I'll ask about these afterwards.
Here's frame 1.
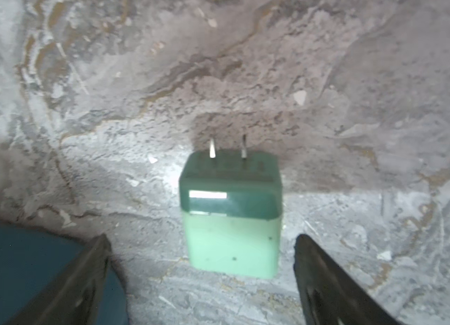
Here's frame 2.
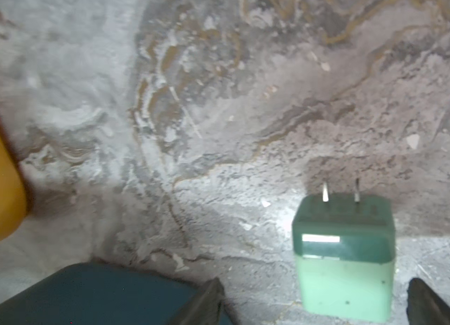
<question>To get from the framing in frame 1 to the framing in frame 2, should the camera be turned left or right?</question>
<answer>left</answer>
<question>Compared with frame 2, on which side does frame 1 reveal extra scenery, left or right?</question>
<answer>right</answer>
